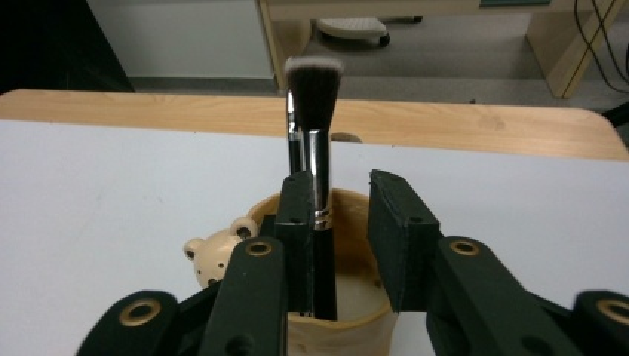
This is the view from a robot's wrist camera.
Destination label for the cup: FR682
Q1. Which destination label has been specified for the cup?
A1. FR682

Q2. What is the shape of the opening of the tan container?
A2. The opening of the container is round.

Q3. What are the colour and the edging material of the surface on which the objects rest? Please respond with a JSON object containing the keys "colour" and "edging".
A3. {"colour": "white", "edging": "light wood"}

Q4. What distance is the spot at (506,181) from the camera at?
A4. Approximately 24.3 cm.

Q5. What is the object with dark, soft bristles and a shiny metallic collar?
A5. It is a makeup brush.

